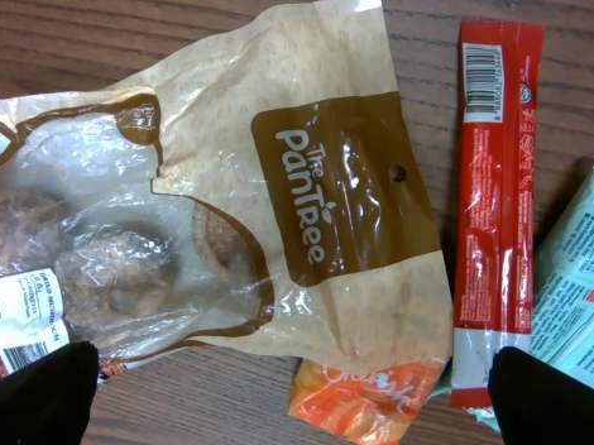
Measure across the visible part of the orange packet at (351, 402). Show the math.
Real span ≈ 5.8 cm
Edge pixels: (289, 401), (422, 405)
Span in pixels = √((422 - 289)² + (405 - 401)²) = 133 px
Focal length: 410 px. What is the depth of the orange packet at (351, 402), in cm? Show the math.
Distance = focal length × real span / span in pixels = 410 × 5.8 / 133 = 17.9 cm
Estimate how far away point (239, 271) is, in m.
0.17
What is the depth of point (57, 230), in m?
0.18
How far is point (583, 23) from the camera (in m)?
0.16
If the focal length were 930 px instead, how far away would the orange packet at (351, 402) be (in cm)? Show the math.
Distance = focal length × real span / span in pixels = 930 × 5.8 / 133 = 40.6 cm
